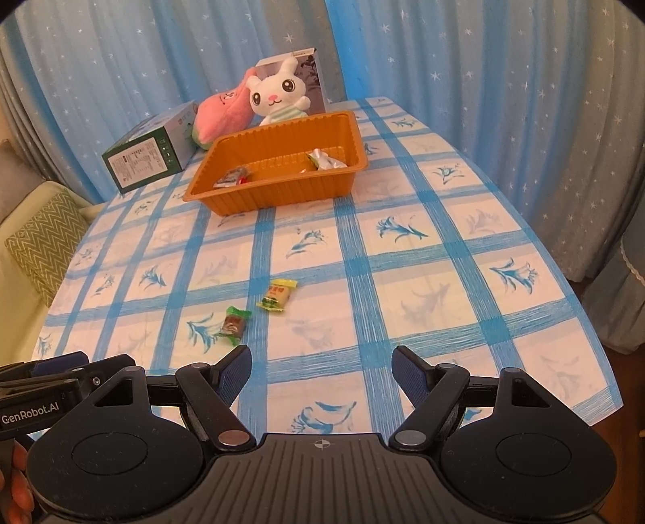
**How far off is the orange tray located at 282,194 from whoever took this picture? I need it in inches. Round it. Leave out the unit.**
16

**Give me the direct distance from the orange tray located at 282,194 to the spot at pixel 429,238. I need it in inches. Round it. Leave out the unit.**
8

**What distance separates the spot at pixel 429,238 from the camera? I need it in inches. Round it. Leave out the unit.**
14

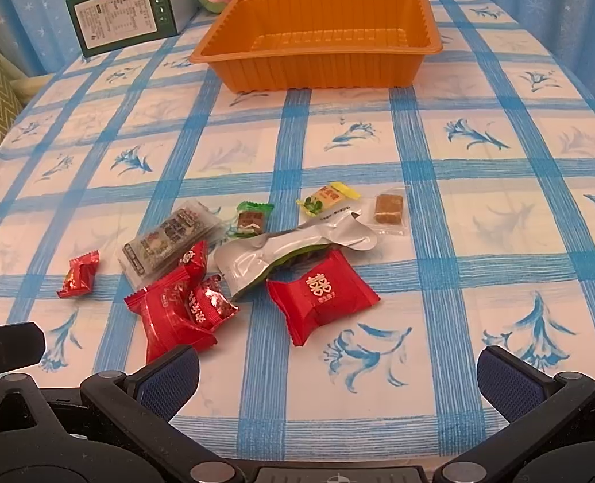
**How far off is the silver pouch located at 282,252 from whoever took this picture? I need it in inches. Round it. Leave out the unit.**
12

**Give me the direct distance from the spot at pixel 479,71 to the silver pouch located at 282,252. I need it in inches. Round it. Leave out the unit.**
14

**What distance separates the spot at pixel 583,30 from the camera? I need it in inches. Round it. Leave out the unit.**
27

